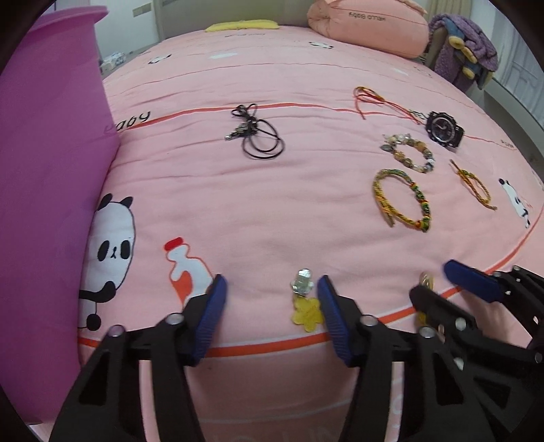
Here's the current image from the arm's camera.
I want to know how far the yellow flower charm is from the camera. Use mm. 106
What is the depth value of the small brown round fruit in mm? small brown round fruit not found
